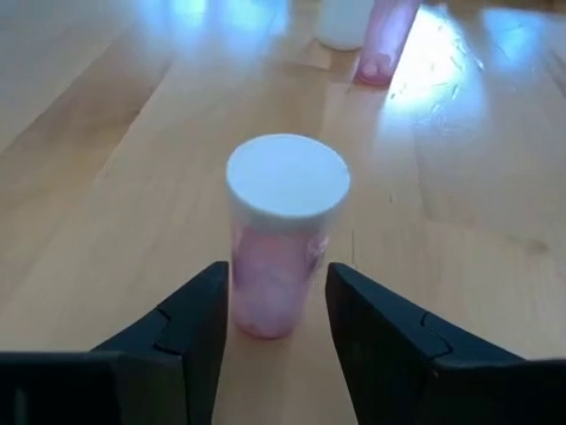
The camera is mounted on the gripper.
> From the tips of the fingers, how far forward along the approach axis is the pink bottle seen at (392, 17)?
About 13 cm
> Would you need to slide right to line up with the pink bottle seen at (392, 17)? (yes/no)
Yes
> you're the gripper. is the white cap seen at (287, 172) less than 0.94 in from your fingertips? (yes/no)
No
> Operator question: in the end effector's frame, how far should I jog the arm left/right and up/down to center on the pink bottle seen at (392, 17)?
Right: 7 cm; up: 9 cm
